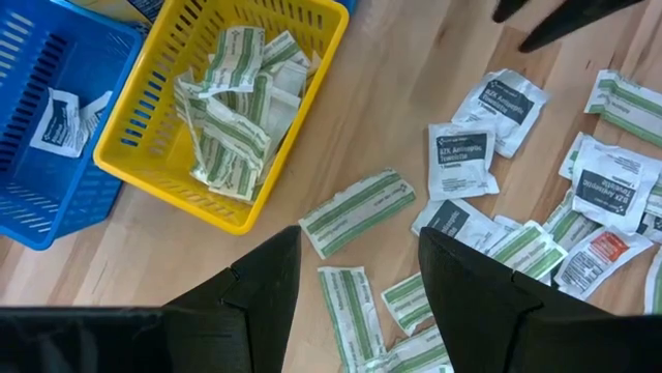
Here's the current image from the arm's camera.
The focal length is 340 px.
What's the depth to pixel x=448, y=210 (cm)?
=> Pixel x=448, y=210 sits about 24.1 cm away.
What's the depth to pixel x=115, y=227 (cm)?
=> Pixel x=115, y=227 sits about 26.4 cm away.
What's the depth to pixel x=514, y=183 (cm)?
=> Pixel x=514, y=183 sits about 24.1 cm away.
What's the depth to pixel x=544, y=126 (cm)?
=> Pixel x=544, y=126 sits about 24.1 cm away.
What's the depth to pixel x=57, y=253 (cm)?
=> Pixel x=57, y=253 sits about 26.7 cm away.
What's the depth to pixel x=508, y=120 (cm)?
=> Pixel x=508, y=120 sits about 24.1 cm away.
